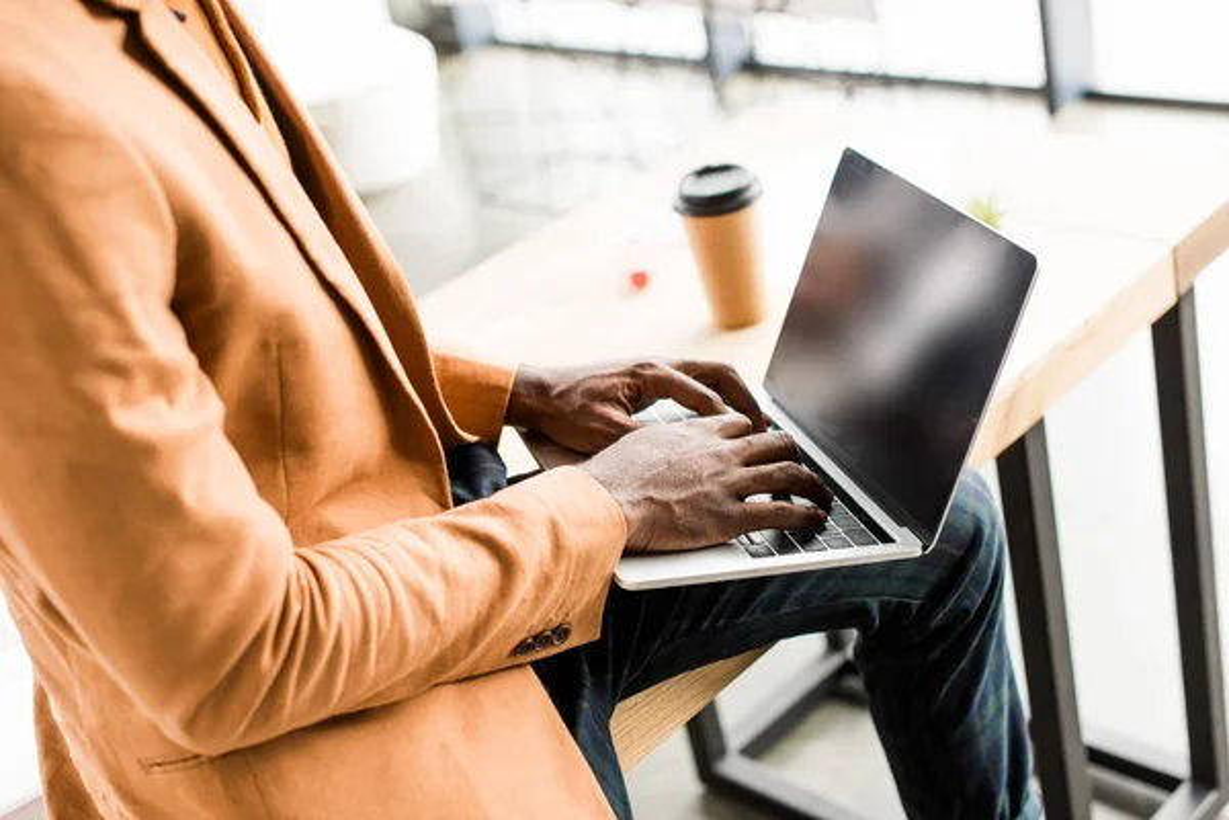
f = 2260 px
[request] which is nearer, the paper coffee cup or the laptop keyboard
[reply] laptop keyboard
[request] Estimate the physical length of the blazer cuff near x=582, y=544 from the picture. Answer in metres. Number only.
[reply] 0.13
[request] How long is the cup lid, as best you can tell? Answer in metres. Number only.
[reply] 0.08
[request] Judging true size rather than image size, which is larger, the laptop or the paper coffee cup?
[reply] laptop
